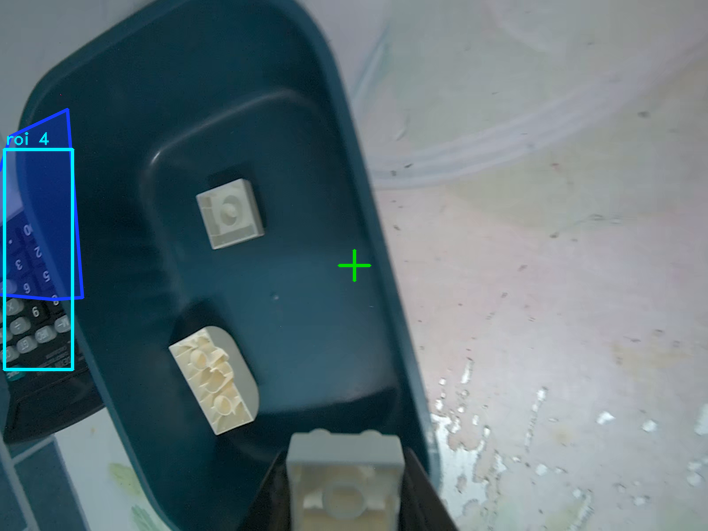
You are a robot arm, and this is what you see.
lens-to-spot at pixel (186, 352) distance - 19 cm
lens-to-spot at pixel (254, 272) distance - 20 cm
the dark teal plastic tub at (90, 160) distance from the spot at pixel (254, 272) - 11 cm
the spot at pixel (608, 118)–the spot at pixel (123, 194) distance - 28 cm
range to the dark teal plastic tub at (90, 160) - 17 cm
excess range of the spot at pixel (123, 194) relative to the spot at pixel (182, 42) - 5 cm
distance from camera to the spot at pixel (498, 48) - 16 cm
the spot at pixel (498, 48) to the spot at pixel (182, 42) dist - 15 cm
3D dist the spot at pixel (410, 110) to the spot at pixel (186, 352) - 20 cm
